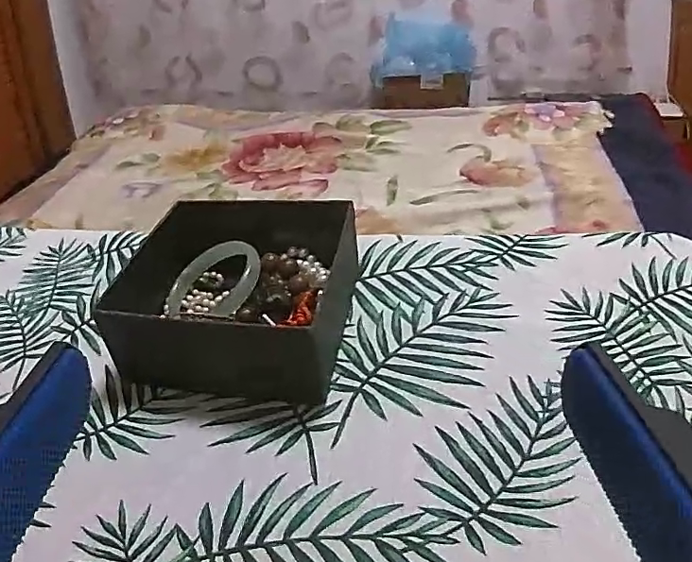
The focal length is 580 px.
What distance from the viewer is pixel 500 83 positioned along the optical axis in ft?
6.772

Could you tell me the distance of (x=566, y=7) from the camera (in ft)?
6.098

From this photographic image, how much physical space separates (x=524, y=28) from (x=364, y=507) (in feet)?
6.800

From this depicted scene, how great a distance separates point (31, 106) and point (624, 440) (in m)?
1.557

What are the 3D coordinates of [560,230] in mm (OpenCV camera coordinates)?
(364, -77, 943)

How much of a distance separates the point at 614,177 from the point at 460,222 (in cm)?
37.5

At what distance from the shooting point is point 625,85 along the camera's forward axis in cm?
197.5

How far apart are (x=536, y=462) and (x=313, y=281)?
0.172 m

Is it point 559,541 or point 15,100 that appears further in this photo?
point 15,100

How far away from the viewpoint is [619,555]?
0.216m

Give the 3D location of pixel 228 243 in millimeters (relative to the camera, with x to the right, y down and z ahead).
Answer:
(-80, -25, 389)

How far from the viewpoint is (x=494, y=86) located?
207.3 cm

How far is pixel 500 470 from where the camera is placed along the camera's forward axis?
267 millimetres

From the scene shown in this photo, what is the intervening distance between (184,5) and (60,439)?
7.458 ft

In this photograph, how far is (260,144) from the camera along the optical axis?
135.5 cm

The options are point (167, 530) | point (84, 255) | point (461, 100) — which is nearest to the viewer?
point (167, 530)

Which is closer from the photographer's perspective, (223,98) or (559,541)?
(559,541)

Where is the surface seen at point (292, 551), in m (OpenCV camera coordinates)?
(-0.023, 0.123, 0.242)

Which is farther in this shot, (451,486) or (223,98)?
(223,98)

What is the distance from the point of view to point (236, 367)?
1.000ft

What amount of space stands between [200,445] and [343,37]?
202.1cm

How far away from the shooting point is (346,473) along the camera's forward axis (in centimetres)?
27.6

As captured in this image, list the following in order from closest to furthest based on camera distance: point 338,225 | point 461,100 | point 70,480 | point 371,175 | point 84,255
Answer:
point 70,480 → point 338,225 → point 84,255 → point 371,175 → point 461,100
